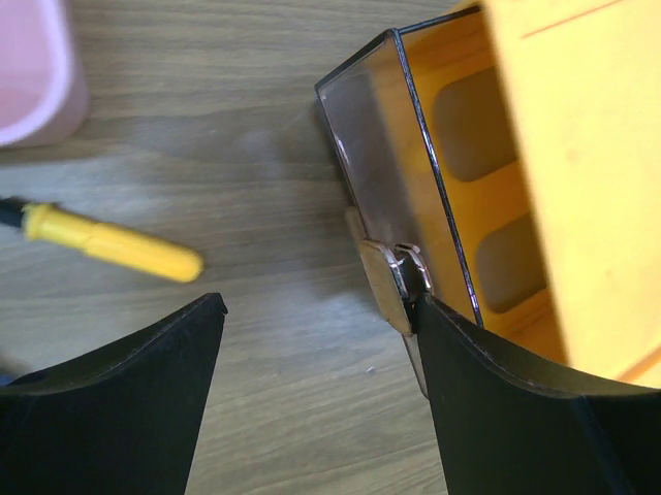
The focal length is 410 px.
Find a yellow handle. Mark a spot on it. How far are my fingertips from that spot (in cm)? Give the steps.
Where the fingertips would meet: at (315, 303), depth ≈ 14.9 cm
Yellow handle: at (111, 242), depth ≈ 20.1 cm
Ahead = object depth - fingertip depth = 20.1 - 14.9 = 5.2 cm
Right of the fingertips ≈ -10.5 cm
Down from the fingertips ≈ -2.4 cm
Straight-line distance = sqrt(ahead^2 + right^2 + down^2) = sqrt(5.2^2 + (-10.5)^2 + (-2.4)^2) = 12.0 cm
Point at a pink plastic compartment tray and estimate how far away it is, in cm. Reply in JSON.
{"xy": [35, 46], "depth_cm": 18.8}
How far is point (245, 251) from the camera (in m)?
0.241
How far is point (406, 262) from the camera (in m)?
0.146
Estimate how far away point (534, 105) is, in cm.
11.8
